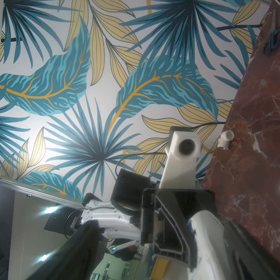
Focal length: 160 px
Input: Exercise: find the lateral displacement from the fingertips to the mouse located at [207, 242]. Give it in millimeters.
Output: right by 33
